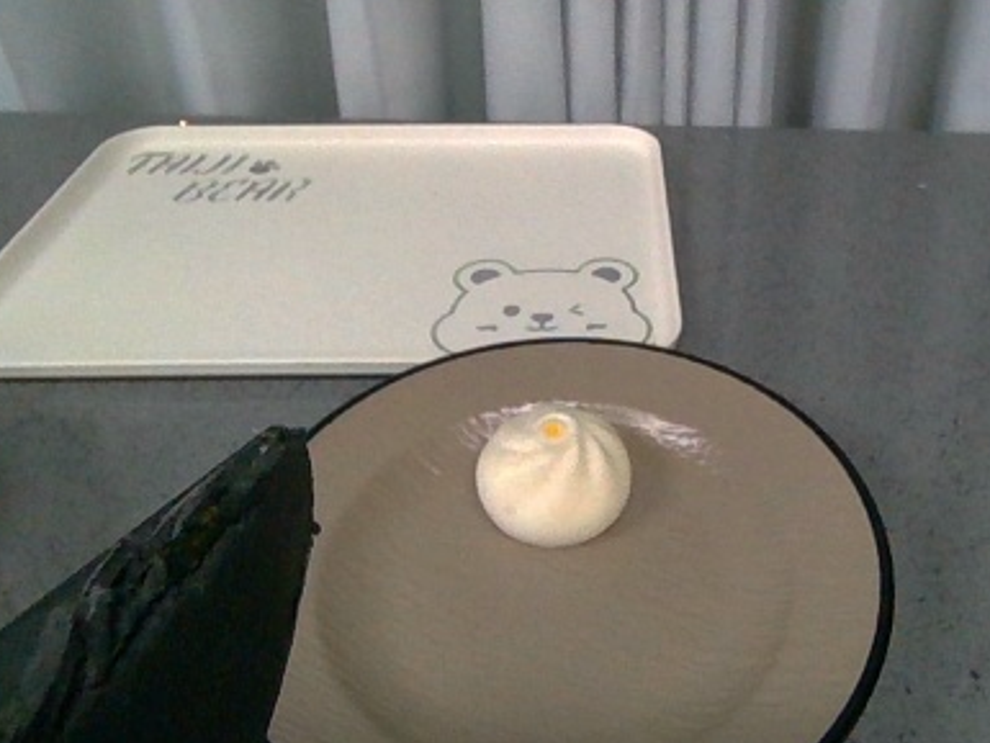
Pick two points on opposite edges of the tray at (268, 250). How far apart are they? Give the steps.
Actual size ≈ 38.1 cm
Edge pixels: (0, 253), (668, 246)
Size in pixels = √((668 − 0)² + (253 − 246)²) = 668 px
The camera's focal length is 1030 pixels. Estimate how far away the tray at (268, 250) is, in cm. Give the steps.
Distance from the camera = focal length × actual size / size in pixels = 1030 × 38.1 / 668 = 58.7 cm
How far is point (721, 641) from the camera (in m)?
0.347
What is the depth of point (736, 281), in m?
0.579
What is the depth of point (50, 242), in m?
0.604
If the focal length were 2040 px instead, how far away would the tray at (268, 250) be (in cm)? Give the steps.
Distance from the camera = focal length × actual size / size in pixels = 2040 × 38.1 / 668 = 116.4 cm
